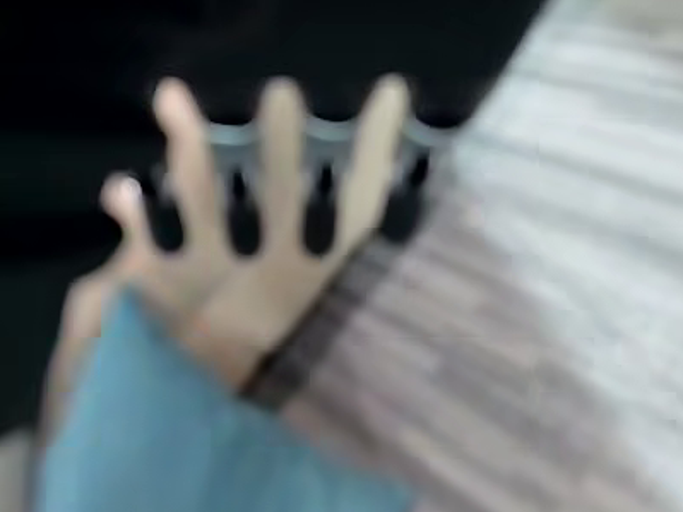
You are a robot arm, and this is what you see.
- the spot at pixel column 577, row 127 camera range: 36.2 inches
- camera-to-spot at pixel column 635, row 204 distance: 31.6 inches
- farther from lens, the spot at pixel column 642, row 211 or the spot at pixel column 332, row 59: the spot at pixel column 642, row 211
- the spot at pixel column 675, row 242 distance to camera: 29.5 inches
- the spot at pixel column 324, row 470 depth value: 24.9 inches
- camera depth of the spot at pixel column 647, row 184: 32.1 inches
